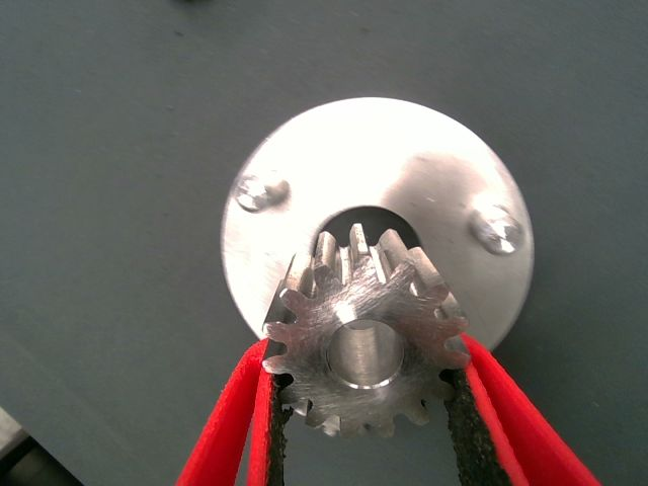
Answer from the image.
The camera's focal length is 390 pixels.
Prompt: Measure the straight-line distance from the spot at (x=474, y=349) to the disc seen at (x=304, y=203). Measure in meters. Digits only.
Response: 0.11

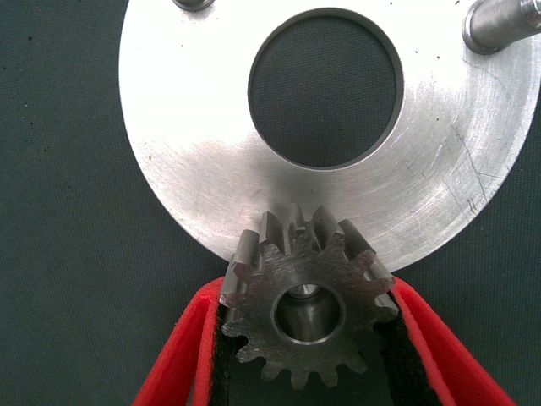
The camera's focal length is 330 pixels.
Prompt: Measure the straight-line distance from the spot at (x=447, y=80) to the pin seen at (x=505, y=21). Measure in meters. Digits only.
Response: 0.02

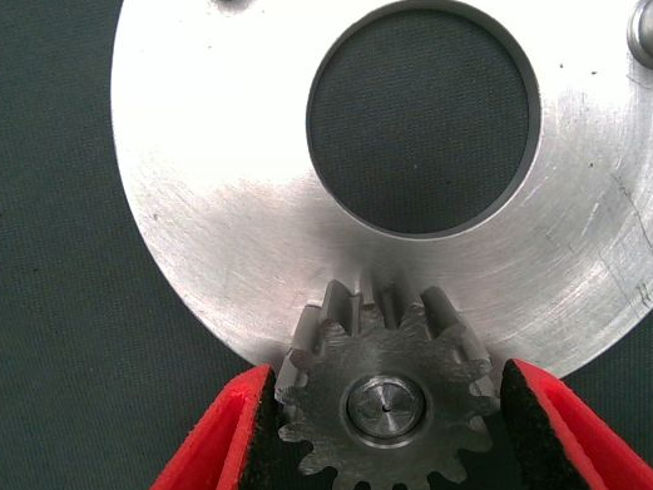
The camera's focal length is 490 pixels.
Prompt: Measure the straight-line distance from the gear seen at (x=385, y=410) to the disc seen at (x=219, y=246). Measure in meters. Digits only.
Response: 0.05

